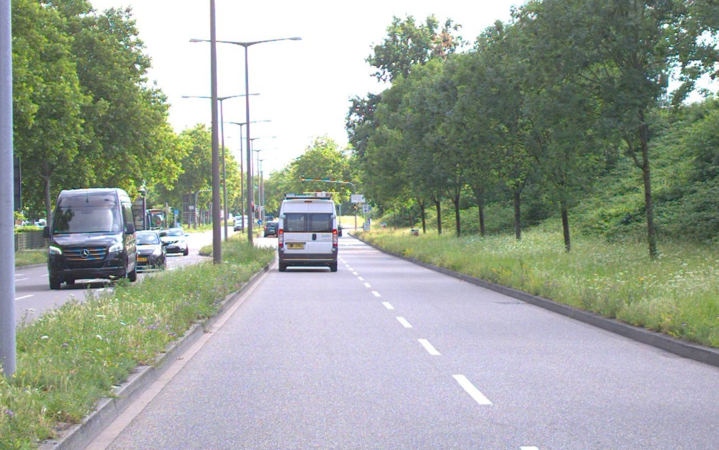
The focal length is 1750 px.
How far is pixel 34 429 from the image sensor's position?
1036 cm

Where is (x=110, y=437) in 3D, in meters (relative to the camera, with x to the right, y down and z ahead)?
(-1.78, 1.51, 12.51)

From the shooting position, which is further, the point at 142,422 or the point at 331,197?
the point at 331,197

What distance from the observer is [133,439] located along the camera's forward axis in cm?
1273

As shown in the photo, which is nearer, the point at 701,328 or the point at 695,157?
the point at 701,328

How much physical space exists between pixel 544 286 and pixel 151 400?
76.3ft

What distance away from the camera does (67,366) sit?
582 inches

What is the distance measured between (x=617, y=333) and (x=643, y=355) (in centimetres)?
391

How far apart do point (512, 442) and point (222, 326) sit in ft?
41.7

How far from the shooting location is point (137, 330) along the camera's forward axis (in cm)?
1872

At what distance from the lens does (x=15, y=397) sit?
38.5 ft

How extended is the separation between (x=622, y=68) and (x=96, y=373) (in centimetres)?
3564

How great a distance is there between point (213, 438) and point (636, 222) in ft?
169

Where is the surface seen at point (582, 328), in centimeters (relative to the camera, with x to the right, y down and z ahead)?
(341, 156, 2665)

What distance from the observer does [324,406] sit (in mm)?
15068

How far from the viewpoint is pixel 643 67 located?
4597 centimetres

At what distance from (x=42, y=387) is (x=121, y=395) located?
1002 mm

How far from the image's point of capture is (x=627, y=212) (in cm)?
6812

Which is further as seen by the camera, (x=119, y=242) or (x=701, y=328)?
(x=119, y=242)

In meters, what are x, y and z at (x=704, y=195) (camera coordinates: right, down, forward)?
(11.75, -0.99, 59.29)

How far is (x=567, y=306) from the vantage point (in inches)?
1293

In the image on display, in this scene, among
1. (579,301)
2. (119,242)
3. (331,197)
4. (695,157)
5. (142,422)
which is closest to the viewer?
(142,422)

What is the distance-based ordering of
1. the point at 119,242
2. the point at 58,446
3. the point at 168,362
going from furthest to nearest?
1. the point at 119,242
2. the point at 168,362
3. the point at 58,446
